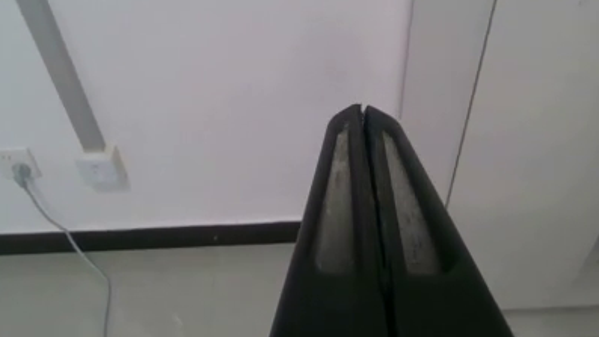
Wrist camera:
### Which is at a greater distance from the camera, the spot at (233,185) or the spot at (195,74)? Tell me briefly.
The spot at (233,185) is farther.

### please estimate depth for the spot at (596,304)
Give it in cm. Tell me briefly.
I'd estimate 75.4 centimeters.

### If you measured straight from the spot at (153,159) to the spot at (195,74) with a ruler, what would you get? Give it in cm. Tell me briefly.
approx 18.4 centimeters

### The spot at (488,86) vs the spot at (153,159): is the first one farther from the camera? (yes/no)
no

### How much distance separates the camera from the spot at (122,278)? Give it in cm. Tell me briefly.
93.0 centimeters.

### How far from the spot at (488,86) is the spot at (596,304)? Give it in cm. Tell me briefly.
Looks like 51.5 centimeters.

